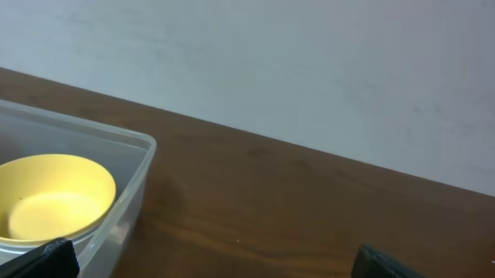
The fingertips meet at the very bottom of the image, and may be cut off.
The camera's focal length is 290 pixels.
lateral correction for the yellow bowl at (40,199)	left
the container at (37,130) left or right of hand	left
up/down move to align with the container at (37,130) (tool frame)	down 3.1 centimetres
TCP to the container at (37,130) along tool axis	22.6 centimetres
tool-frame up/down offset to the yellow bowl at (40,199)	down 8.3 centimetres
